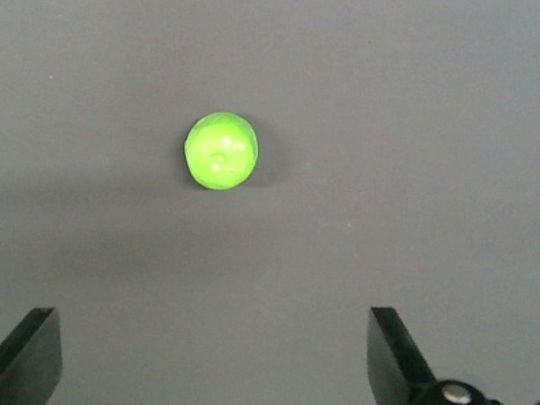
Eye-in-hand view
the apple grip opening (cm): 7.5
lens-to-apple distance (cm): 51.3
